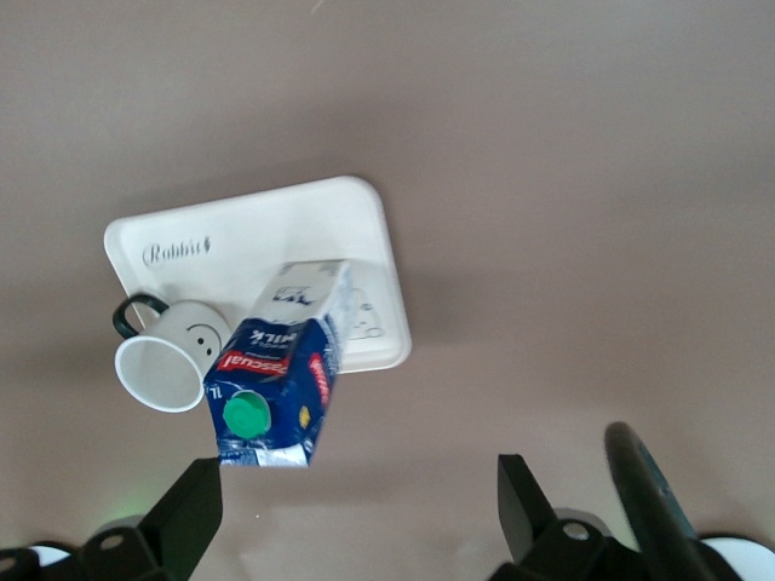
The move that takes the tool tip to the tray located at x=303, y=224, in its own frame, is 0.07 m left, 0.09 m up and 0.33 m forward.
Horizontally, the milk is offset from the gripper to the left.
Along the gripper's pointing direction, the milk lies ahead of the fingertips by 0.16 m.
